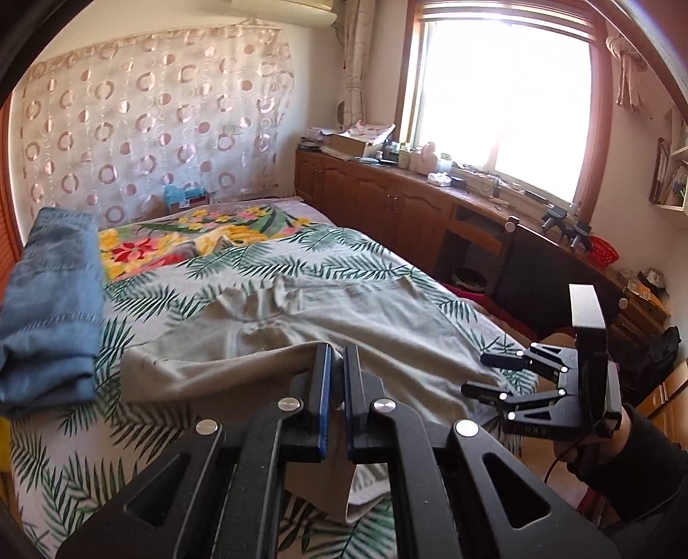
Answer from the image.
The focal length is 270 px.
**please estimate depth for the spot at pixel column 290, row 190
A) 2.22 metres
B) 4.11 metres**
A

**What's the camera depth reading for the spot at pixel column 391, row 247?
A) 2.80 metres
B) 1.67 metres
C) 0.99 metres**
B

**What's the range from the camera to the spot at pixel column 196, row 219?
A) 0.51 metres
B) 1.14 metres
C) 0.76 metres**
B

**Find the difference in distance from the camera, the spot at pixel column 228, row 87 versus the spot at pixel column 145, row 116.
A) 0.25 metres
B) 0.17 metres**
A

**Compare the depth of the spot at pixel column 413, row 201 and the spot at pixel column 330, row 182; which is closer to the camera?
A) the spot at pixel column 413, row 201
B) the spot at pixel column 330, row 182**
A

